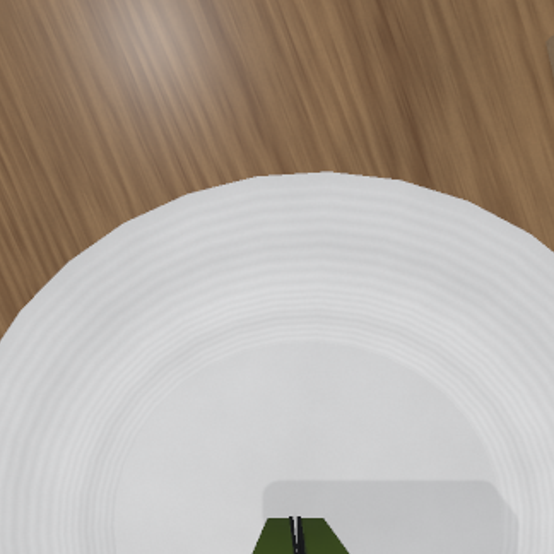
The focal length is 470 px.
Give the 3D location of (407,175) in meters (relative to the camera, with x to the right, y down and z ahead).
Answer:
(0.037, -0.027, 0.145)

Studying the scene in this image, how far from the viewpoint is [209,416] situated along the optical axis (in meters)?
0.14

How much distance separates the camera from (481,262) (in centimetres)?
13.1

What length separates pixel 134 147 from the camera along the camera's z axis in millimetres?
142

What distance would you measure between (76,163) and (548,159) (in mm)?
136

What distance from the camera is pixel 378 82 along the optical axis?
5.70 inches

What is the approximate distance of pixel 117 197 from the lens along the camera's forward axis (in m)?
0.14

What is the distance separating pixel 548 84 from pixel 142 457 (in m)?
0.16

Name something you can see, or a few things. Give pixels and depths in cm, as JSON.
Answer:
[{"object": "plate", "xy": [341, 414], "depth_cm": 13.8}]

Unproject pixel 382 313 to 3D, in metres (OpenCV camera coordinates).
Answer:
(0.029, 0.012, 0.135)

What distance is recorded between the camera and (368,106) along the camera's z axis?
145 mm

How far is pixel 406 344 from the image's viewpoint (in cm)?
13.7

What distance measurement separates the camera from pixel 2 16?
0.14 meters
